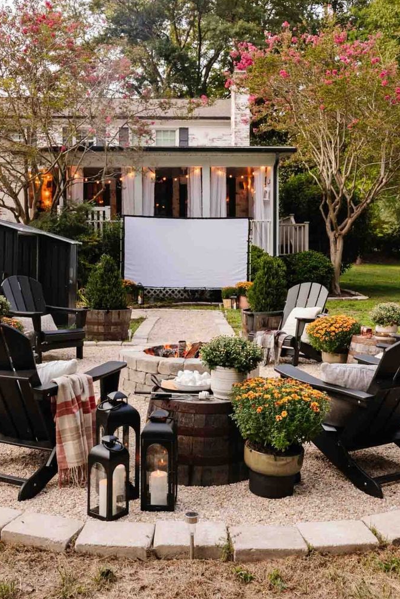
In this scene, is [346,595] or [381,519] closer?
[346,595]

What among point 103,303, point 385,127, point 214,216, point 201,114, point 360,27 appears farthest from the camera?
point 360,27

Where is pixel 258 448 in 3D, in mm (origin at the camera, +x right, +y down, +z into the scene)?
(344, 869, 3373)

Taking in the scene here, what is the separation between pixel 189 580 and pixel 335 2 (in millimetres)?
30361

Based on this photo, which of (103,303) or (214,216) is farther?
(214,216)

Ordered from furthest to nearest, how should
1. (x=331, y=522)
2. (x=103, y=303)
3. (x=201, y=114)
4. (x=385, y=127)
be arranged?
(x=201, y=114)
(x=385, y=127)
(x=103, y=303)
(x=331, y=522)

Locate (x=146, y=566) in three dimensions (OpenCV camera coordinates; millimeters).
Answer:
(-244, 1221, 2630)

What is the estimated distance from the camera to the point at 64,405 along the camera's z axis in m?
3.46

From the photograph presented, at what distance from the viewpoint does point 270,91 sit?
1407 centimetres

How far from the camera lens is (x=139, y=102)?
51.9 ft

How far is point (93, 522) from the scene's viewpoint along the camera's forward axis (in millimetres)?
2921

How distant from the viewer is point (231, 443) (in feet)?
11.7

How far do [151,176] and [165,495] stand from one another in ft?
45.3

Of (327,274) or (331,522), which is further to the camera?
(327,274)

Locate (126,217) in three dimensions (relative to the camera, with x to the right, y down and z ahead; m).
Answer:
(-1.78, -1.98, 14.00)

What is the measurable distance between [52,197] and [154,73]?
14.7 meters

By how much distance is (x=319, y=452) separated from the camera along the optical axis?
4.20 m

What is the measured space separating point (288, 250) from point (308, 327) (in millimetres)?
9252

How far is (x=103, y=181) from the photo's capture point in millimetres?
14738

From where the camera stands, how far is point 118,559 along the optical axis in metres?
2.68

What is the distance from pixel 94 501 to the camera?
309cm

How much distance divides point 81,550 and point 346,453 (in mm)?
1721

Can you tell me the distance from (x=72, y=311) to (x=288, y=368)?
14.9 ft
